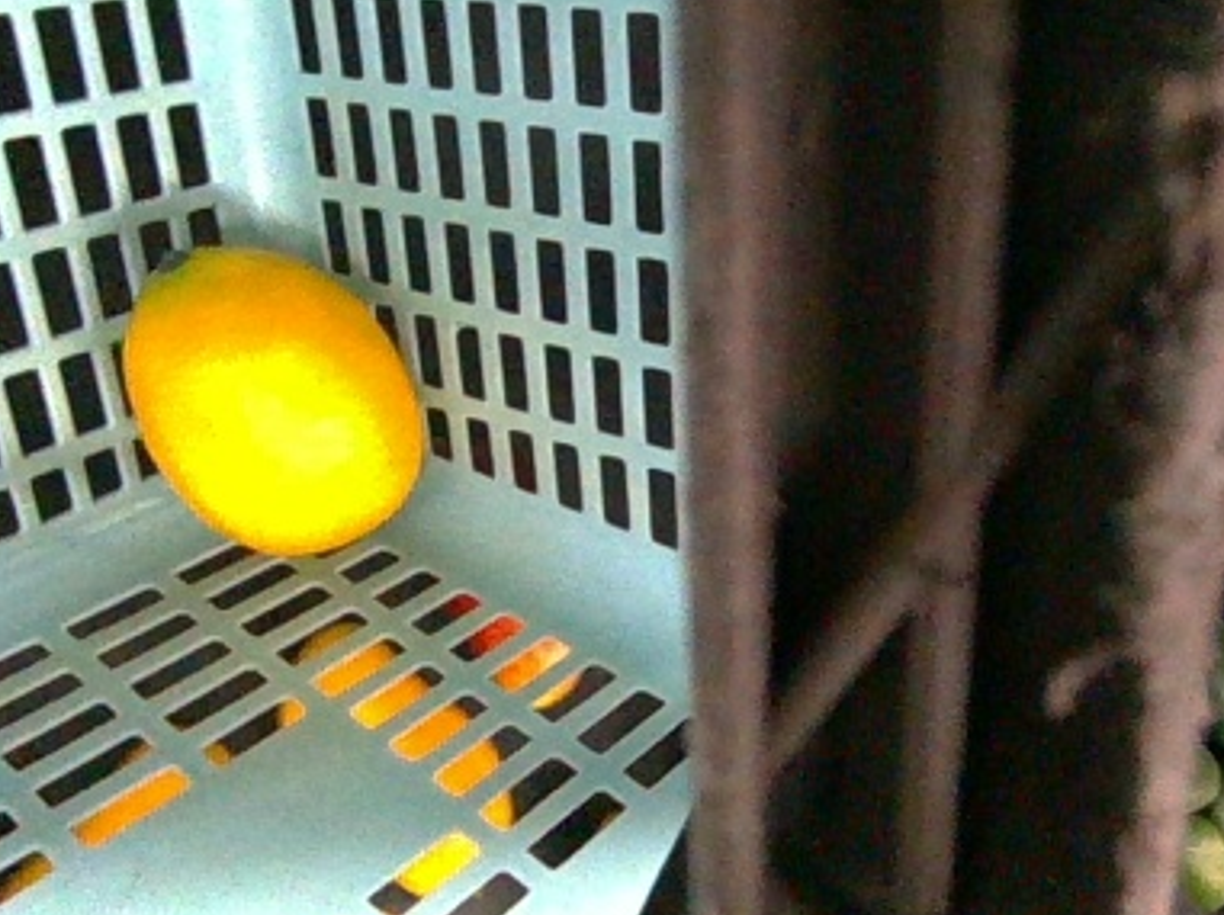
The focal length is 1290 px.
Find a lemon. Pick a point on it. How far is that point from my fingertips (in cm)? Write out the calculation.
Where the fingertips would meet: pixel (850, 680), depth ≈ 10.2 cm
Lemon: pixel (274, 402), depth ≈ 28.1 cm
Forward = object depth - fingertip depth = 28.1 - 10.2 = 17.9 cm
Right of the fingertips ≈ -11.1 cm
Down from the fingertips ≈ -2.3 cm
Distance = √(forward² + right² + down²) = √(17.9² + (-11.1)² + (-2.3)²) = 21.2 cm
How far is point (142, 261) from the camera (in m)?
0.31
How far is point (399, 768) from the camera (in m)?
0.26
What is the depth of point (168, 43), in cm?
29.9
